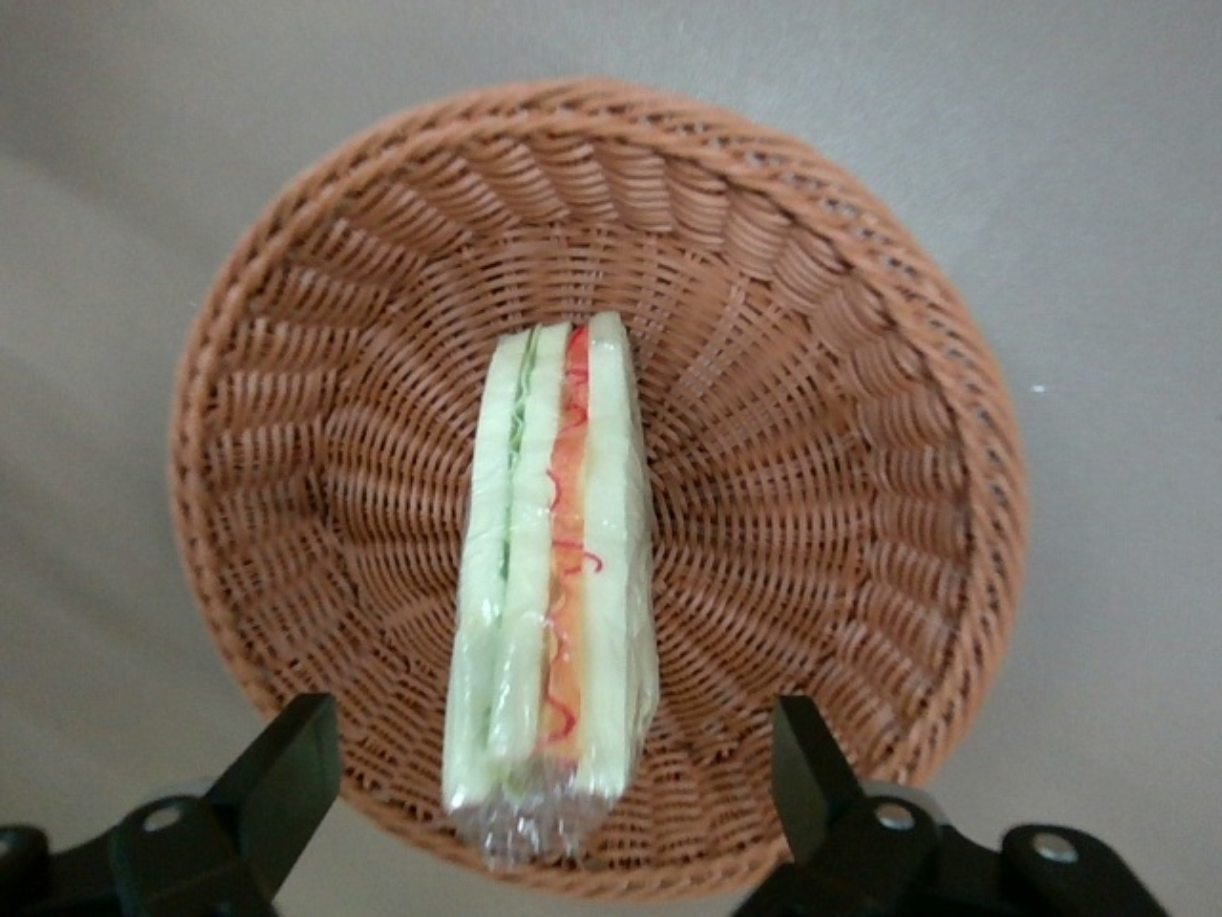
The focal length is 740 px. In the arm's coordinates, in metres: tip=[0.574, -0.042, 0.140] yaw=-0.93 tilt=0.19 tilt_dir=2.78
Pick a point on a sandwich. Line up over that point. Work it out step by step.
Sandwich: pixel (556, 595)
Where the gripper would land: (591, 628)
Error right in the picture ~ -0.010 m
Error up in the picture ~ 0.007 m
Picture right, in the arm's axes = (cos(yaw), sin(yaw)) = (cos(-0.93), sin(-0.93)) = (0.598, -0.802)
Picture up, in the arm's axes = (-sin(yaw), cos(yaw)) = (0.802, 0.598)
Move = error right * picture right + error up * picture up = -0.010 * (0.598, -0.802) + 0.007 * (0.802, 0.598) = (0.000, 0.012) m
Goal = tip + move = (0.574, -0.042) + (0.000, 0.012) = (0.574, -0.030) m
Distance to move = sqrt(0.000**2 + 0.012**2) = 0.012 m
Already lined up (within 0.02 m)? 0.012 < 0.02, so yes
